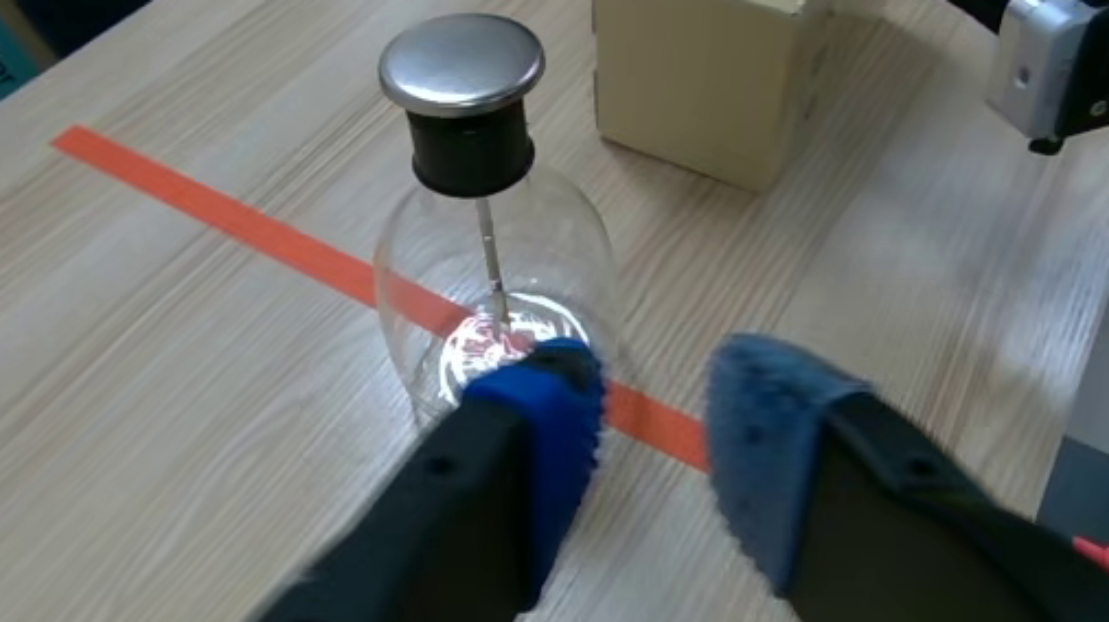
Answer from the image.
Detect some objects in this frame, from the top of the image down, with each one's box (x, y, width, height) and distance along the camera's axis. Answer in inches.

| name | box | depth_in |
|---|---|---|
| clear glass jar | [375, 15, 245, 410] | 11.5 |
| orange tape strip | [53, 127, 655, 344] | 14.1 |

